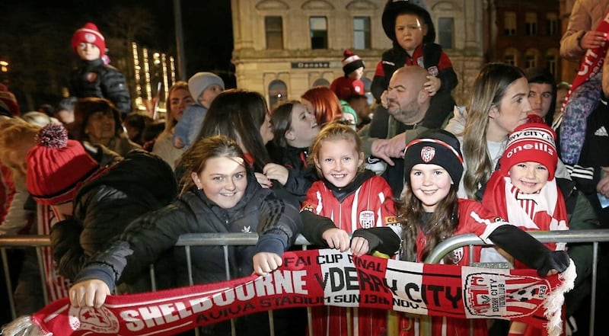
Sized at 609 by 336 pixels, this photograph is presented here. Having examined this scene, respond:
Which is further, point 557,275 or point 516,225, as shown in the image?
point 516,225

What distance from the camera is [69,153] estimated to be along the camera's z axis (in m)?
2.88

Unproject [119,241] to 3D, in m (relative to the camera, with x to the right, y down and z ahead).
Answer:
(-0.99, 0.39, 2.45)

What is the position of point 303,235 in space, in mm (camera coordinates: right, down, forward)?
(-7, 401, 2711)

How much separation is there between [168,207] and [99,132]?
3119 mm

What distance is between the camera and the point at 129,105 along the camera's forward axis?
726 cm

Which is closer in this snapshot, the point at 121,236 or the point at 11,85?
the point at 121,236

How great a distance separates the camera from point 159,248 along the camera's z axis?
258 centimetres

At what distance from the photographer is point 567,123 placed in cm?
345

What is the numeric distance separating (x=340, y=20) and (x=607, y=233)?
32.9 metres

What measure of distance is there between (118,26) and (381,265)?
27.4m

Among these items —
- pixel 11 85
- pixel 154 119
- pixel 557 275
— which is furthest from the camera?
pixel 11 85

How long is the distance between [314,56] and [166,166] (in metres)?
31.0

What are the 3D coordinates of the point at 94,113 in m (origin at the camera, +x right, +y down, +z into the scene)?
(-2.46, -0.63, 5.35)

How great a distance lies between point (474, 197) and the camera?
119 inches

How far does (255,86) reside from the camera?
32.8 metres

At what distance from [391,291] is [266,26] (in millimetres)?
32476

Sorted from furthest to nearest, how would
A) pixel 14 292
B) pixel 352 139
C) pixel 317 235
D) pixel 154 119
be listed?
pixel 154 119 > pixel 14 292 > pixel 352 139 > pixel 317 235

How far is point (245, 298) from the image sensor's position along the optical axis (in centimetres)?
242

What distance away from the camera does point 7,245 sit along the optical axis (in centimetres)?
287

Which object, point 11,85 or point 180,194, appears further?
point 11,85

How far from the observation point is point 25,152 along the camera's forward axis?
353 cm

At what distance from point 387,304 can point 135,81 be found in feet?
78.1
